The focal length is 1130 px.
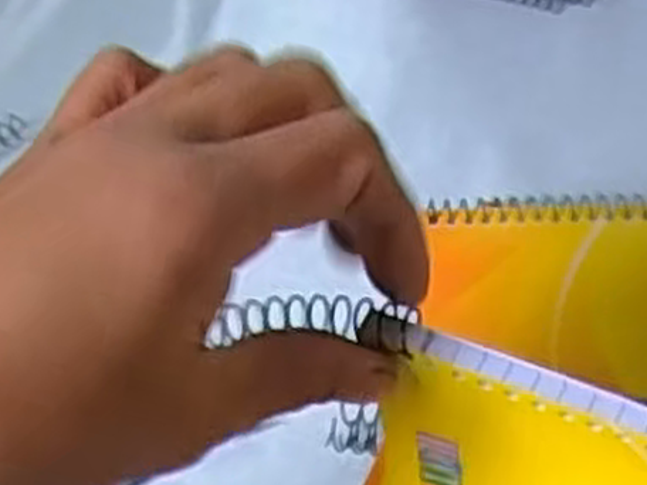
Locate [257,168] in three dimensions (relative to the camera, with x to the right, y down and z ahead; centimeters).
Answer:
(-1.2, -1.4, 21.1)

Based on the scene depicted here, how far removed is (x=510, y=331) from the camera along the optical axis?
368 mm

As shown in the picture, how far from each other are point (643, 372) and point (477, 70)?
0.674ft

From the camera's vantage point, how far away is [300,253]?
0.261 meters

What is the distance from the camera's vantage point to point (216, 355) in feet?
0.741

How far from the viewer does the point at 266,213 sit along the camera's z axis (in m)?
0.214

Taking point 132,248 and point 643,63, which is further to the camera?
point 643,63

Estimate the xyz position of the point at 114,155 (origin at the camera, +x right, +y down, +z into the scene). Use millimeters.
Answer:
(-39, -16, 214)

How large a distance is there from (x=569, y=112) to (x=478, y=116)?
0.134ft

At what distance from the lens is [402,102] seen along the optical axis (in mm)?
501

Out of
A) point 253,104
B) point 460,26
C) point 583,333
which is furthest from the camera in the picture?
point 460,26

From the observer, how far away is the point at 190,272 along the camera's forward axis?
20.6cm

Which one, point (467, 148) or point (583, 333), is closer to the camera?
point (583, 333)

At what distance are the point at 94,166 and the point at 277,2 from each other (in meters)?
0.373

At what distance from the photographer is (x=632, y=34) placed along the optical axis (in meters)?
0.520

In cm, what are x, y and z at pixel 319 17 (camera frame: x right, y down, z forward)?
(-0.2, -11.2, 56.1)

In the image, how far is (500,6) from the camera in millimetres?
550

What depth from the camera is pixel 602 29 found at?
1.723 feet

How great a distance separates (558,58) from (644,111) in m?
0.050

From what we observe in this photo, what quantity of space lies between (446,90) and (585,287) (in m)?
0.158

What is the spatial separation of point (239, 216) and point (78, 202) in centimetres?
2.9

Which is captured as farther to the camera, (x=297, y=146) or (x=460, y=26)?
(x=460, y=26)

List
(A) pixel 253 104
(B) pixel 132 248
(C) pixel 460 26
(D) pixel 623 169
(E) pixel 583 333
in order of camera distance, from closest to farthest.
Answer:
(B) pixel 132 248 → (A) pixel 253 104 → (E) pixel 583 333 → (D) pixel 623 169 → (C) pixel 460 26
